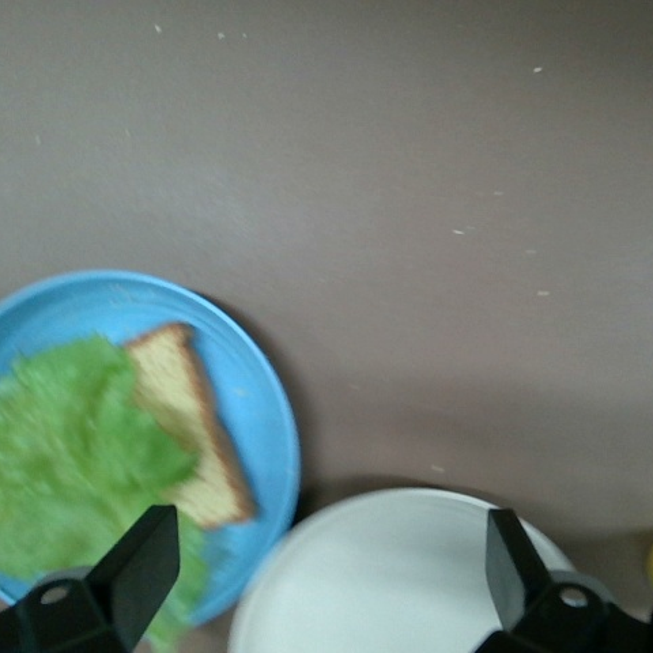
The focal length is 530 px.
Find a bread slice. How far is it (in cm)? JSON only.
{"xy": [173, 388], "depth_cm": 27.6}
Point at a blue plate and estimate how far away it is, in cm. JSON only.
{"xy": [116, 305], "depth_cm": 28.8}
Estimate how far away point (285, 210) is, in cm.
29.4
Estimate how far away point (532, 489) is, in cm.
29.5
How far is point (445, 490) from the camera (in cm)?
29.6
